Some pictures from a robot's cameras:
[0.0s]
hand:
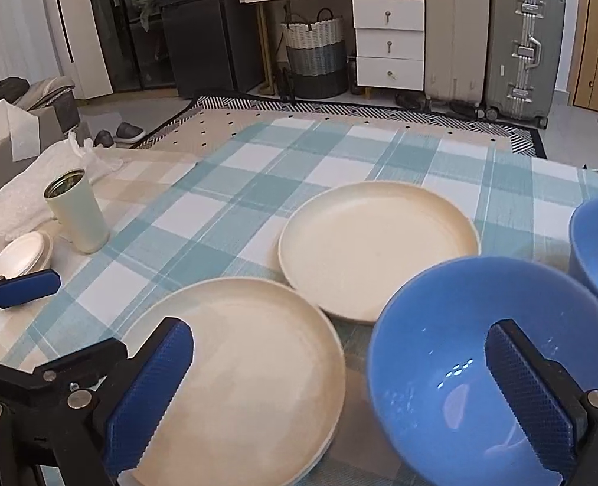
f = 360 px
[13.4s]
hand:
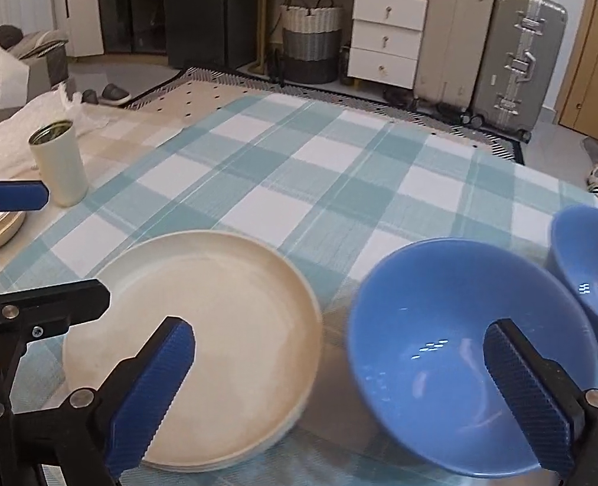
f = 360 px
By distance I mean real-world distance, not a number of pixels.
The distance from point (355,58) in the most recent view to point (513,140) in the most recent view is 1.054 m.
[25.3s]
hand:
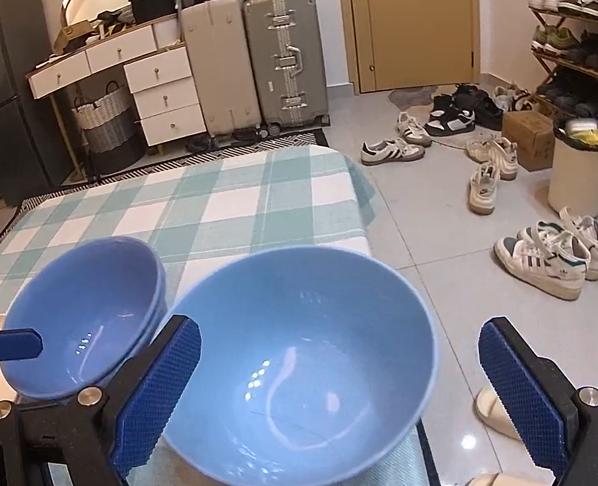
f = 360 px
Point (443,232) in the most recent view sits 1.237 m from the camera.
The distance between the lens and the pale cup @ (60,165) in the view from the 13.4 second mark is 0.521 m.
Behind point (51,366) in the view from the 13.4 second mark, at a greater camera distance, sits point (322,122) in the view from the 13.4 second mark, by 0.343 m.
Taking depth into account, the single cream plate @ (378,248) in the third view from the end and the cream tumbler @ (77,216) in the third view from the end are 0.513 m apart.
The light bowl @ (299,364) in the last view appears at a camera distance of 0.304 m.
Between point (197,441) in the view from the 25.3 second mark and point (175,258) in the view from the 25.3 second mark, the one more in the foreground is point (197,441) in the view from the 25.3 second mark.
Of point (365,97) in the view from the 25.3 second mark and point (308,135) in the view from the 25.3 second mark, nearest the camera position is point (308,135) in the view from the 25.3 second mark.
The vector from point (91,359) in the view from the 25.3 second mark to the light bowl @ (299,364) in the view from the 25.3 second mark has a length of 0.233 m.
